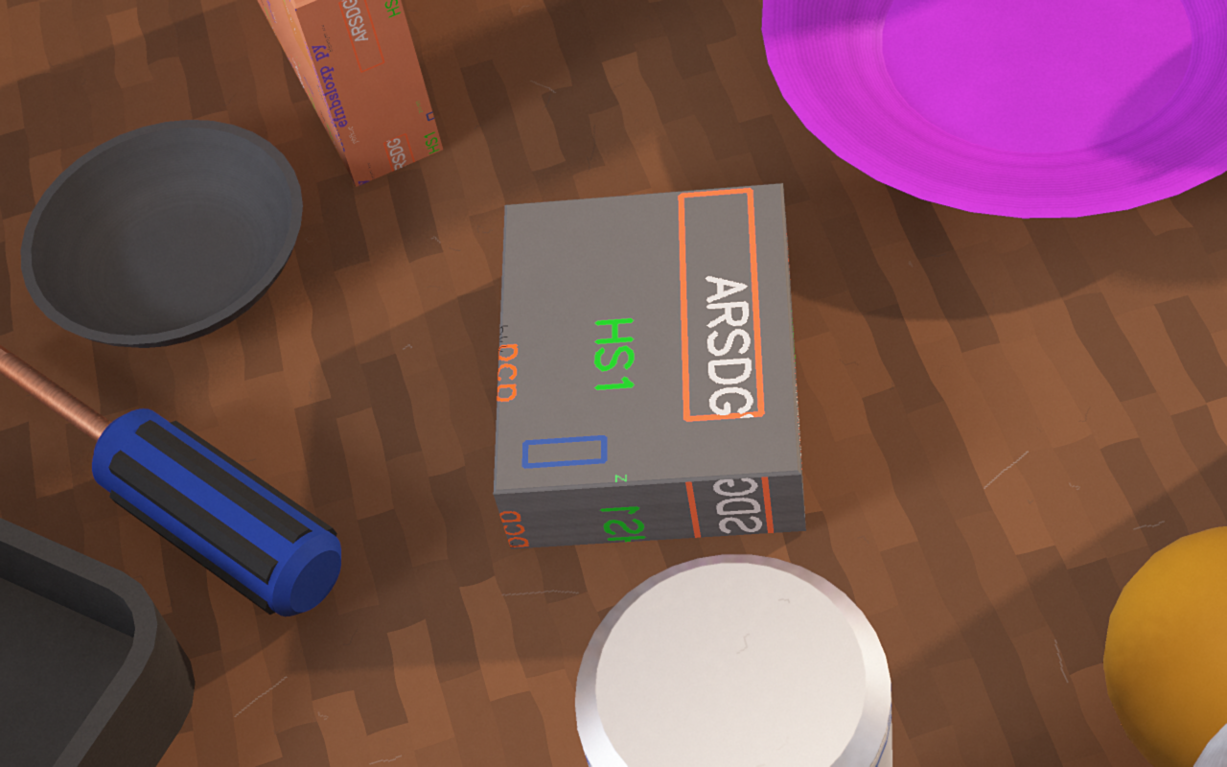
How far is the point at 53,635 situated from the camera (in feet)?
1.676

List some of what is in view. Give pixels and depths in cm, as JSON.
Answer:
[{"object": "bowl", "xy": [162, 234], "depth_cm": 58.2}, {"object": "screwdriver", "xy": [200, 500], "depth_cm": 50.3}]

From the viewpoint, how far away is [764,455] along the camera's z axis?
48.6 cm

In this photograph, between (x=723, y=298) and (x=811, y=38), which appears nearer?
(x=723, y=298)

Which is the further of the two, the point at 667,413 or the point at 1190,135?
the point at 1190,135

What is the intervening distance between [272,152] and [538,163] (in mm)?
76

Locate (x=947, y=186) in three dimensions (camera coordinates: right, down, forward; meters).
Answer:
(0.090, -0.053, 0.543)

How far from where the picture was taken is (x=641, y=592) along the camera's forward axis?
1.145 ft

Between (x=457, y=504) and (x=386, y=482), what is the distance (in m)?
0.021

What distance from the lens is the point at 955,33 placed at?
1.935 feet

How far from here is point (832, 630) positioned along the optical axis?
0.339 meters

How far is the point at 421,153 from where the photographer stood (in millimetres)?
590

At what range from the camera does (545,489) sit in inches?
19.25

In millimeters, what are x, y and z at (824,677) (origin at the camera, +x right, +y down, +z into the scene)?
(35, 49, 334)

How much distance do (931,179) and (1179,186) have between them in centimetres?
6.5

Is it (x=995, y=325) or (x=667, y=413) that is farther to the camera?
(x=995, y=325)

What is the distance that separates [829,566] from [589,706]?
6.73 inches

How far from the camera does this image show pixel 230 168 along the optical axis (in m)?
0.583
